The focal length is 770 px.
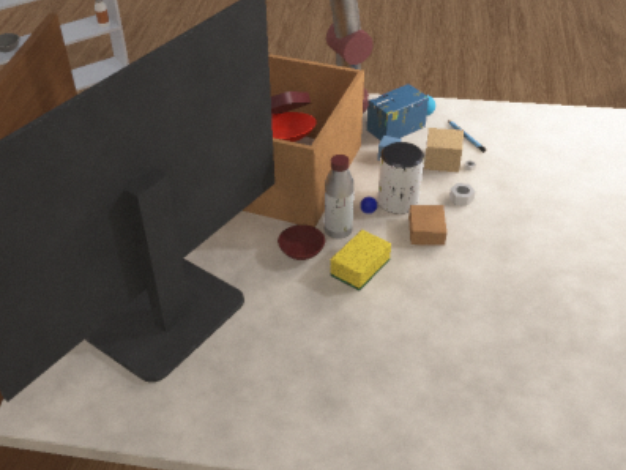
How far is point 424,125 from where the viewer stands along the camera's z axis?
1.572 meters

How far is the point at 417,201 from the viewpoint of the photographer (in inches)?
54.14

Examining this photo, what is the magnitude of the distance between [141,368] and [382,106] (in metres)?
0.710

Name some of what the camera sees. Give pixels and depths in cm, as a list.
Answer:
- bowl [292,125]: 138.9 cm
- box [398,112]: 150.0 cm
- can [399,177]: 132.0 cm
- monitor [111,208]: 98.8 cm

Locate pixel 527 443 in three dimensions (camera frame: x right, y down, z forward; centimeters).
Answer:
(28.5, 27.9, 103.3)

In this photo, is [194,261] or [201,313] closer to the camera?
[201,313]

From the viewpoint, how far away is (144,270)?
1090 millimetres

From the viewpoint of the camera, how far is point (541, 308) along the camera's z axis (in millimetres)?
1212

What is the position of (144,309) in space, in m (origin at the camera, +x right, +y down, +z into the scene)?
(-0.268, 0.119, 1.198)

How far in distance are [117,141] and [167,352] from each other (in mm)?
349

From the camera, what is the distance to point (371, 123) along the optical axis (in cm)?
154.6

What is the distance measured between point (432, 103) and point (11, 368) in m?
0.989

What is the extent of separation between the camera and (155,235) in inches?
41.11

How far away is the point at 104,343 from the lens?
45.18 inches

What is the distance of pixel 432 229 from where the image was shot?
130.2cm

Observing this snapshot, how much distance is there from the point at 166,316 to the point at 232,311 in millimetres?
108
